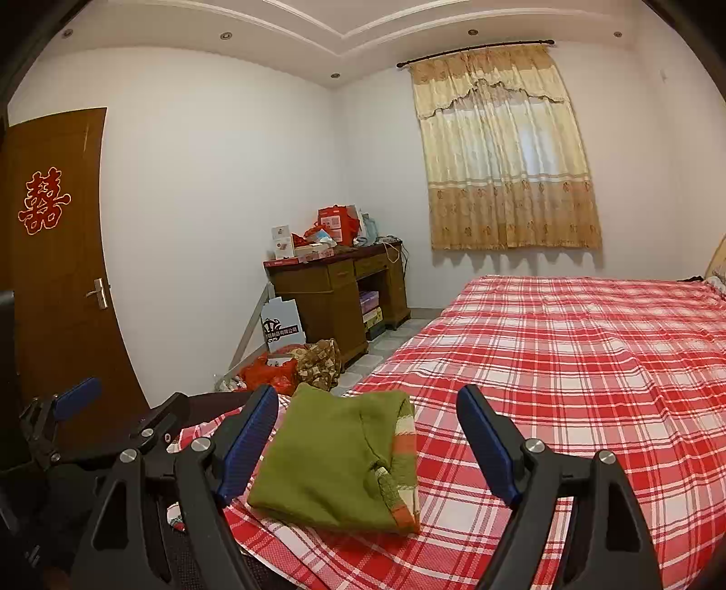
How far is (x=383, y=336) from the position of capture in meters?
2.21

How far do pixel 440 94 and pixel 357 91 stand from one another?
0.89 metres

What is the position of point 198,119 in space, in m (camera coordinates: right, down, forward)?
(-1.053, -1.216, 1.200)

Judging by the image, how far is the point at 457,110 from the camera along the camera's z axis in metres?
1.74

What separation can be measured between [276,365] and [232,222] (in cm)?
93.8

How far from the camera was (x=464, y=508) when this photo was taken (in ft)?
0.83

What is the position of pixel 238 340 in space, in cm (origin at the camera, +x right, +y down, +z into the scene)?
(-81.1, 17.6, 165.6)

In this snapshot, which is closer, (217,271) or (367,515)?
(367,515)

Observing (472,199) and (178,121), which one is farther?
(472,199)

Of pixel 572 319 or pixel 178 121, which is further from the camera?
pixel 178 121

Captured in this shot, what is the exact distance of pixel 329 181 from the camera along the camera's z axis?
231.3cm

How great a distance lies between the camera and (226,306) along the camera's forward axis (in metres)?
1.58

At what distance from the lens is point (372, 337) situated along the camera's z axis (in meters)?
2.15

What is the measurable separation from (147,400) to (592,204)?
10.147 ft

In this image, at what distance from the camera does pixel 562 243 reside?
5.390ft

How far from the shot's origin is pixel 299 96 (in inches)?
74.52

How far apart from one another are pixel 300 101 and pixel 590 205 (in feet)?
8.22

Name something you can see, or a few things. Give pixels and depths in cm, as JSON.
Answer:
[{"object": "red-and-white checked sheet", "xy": [566, 354], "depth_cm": 51.5}]
